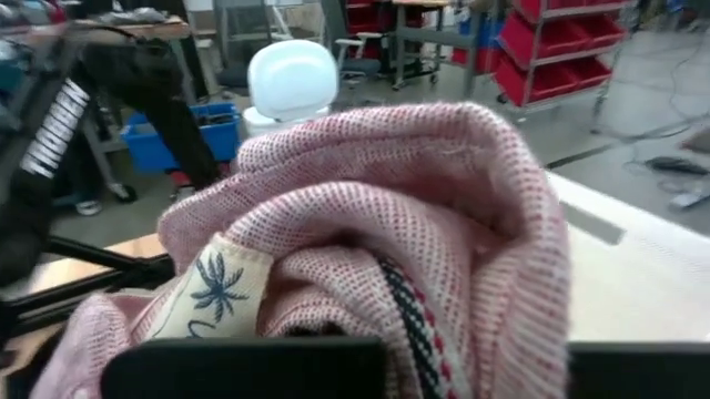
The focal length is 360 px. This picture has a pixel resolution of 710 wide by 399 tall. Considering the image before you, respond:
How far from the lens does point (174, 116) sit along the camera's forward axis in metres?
0.473

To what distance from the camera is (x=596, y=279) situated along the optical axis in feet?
1.412

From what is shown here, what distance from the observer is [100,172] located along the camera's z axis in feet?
7.793

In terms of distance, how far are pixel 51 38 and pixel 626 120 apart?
13.528ft

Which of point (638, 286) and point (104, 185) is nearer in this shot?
point (638, 286)

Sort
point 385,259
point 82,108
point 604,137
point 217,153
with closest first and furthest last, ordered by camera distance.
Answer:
point 385,259, point 82,108, point 217,153, point 604,137

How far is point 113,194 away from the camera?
7.857ft

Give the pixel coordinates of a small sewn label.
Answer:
(212,290)

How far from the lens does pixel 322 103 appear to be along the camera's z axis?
1.781 m

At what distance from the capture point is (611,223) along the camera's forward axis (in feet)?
1.349

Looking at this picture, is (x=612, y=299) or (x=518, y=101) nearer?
(x=612, y=299)

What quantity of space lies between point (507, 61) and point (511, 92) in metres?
0.264

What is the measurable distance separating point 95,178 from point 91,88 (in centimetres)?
249.0

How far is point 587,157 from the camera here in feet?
9.029

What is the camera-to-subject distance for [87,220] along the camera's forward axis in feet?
7.151

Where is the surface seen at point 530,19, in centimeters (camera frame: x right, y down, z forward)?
(132.1, -138.0, 269.8)

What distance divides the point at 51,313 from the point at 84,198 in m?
2.069

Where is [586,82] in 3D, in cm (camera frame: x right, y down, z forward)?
(212.0, -109.8, 328.5)
